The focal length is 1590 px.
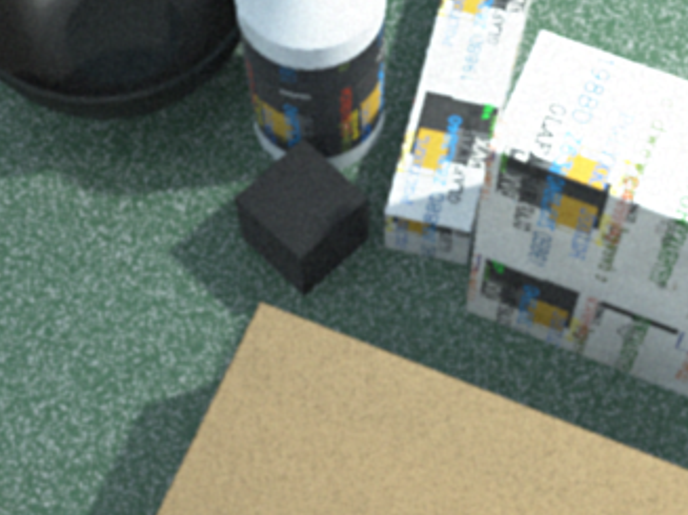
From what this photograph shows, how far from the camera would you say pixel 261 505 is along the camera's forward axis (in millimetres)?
687

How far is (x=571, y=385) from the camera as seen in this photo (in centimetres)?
78.9

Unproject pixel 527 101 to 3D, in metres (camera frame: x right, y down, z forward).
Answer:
(0.075, -0.063, 0.661)

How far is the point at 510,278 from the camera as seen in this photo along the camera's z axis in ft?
2.464

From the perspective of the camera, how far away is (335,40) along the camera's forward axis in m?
0.732

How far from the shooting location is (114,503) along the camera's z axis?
768 millimetres

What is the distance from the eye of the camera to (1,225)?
832mm

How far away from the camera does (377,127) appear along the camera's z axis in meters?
0.837

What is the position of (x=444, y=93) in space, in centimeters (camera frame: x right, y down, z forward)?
(5.1, -8.2, 81.3)

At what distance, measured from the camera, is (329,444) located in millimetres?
698

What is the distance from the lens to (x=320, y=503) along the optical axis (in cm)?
68.7
